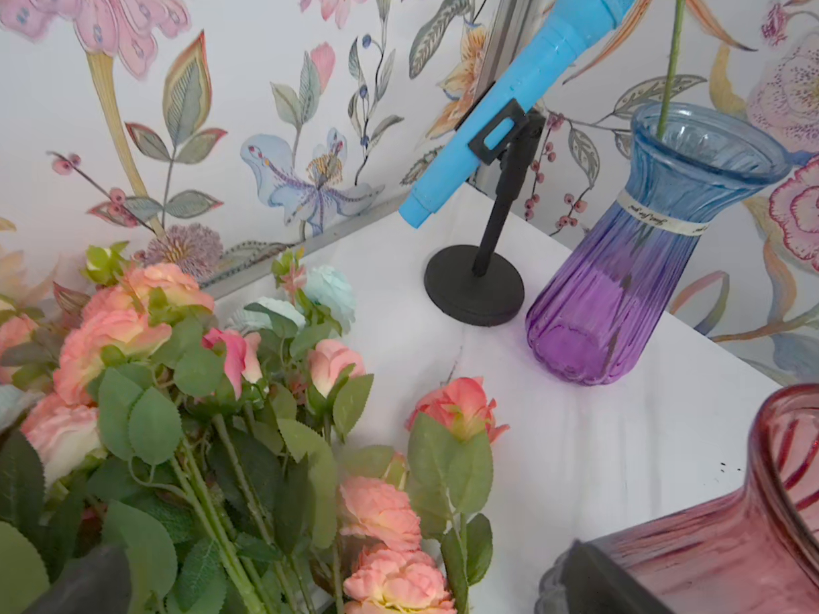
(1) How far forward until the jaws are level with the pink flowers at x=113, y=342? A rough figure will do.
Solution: I'd say 0.18 m.
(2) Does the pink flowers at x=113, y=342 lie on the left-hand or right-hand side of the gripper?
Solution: Looks like left.
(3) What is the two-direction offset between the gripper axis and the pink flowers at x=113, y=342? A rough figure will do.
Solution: Shift 0.14 m to the left and 0.05 m down.
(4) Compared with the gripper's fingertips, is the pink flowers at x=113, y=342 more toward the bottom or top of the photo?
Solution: The pink flowers at x=113, y=342 is closer to the top edge than the gripper's fingertips.
